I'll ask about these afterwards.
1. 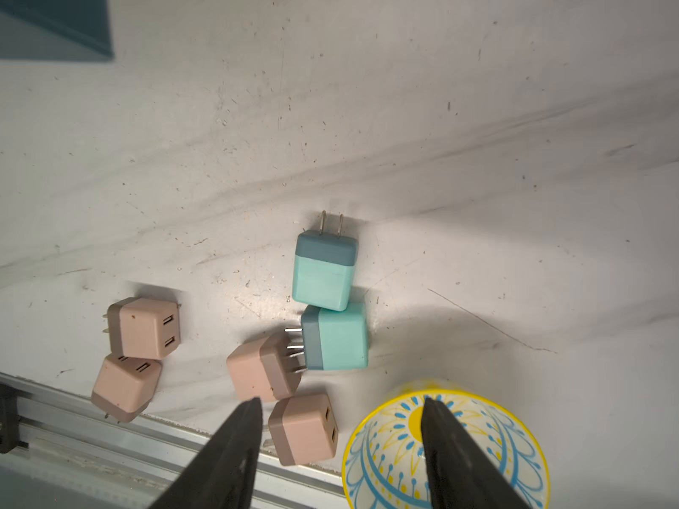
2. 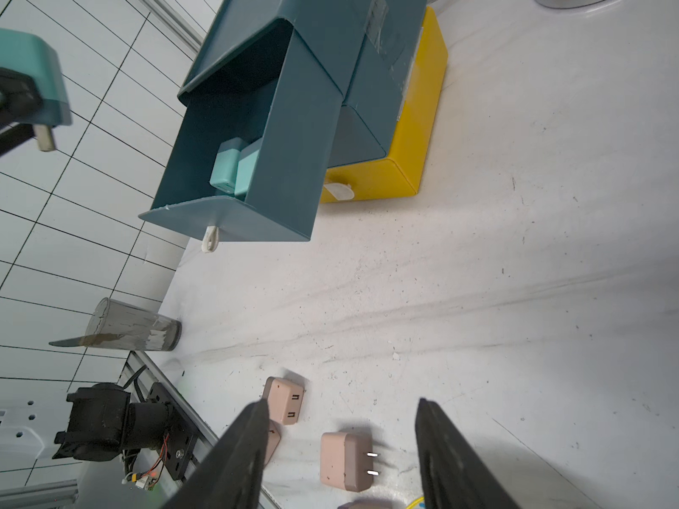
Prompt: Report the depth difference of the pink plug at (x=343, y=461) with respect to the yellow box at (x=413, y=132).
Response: -59 mm

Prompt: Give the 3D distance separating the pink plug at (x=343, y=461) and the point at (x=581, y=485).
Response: 177 mm

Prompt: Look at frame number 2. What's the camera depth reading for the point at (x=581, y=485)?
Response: 187 mm

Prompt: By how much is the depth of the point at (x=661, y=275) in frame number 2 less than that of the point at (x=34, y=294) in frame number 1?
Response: 69 mm

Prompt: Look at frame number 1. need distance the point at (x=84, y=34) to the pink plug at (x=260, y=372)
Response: 274 mm

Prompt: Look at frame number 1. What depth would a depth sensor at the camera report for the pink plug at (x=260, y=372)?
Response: 212 mm

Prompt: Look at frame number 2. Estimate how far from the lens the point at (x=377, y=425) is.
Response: 282 mm

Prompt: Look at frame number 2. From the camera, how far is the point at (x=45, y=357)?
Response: 591 mm

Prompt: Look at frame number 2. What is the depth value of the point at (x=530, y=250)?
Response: 253 mm

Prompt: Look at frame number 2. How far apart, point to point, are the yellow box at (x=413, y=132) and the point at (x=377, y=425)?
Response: 292 mm

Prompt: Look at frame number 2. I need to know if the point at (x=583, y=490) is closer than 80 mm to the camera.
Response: No

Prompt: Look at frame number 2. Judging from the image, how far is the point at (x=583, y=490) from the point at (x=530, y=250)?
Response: 162 mm

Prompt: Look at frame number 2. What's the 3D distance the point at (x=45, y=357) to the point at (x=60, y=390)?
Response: 77 mm

